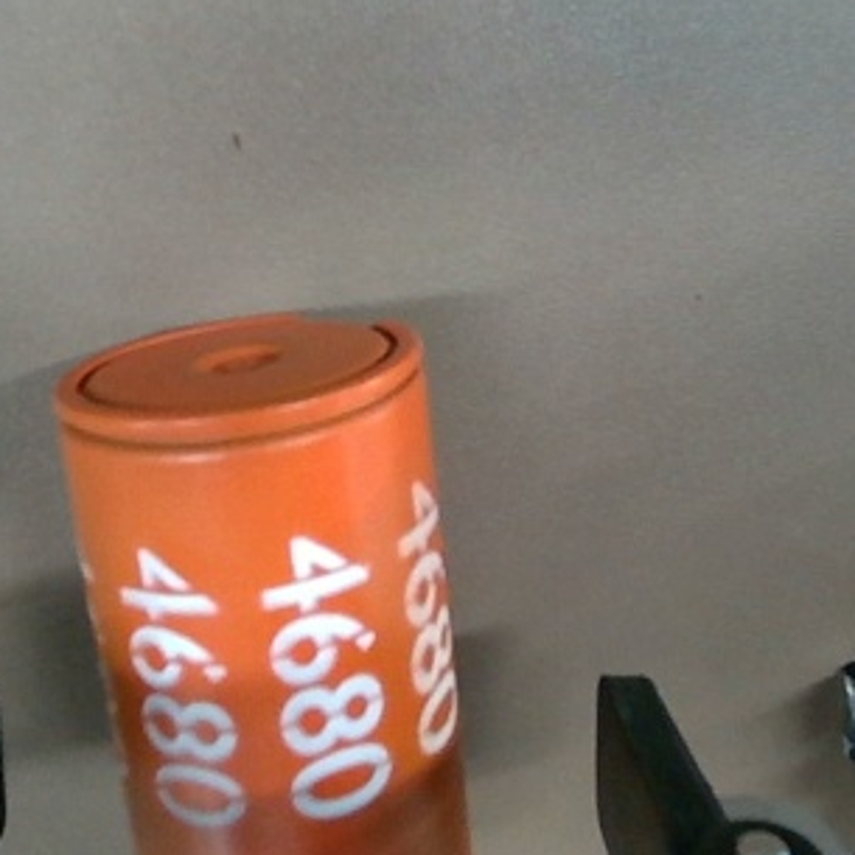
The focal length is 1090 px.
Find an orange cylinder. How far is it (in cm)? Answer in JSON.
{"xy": [267, 640], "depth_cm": 12.1}
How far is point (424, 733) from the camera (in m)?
0.133
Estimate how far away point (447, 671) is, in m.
0.140
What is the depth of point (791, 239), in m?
0.168
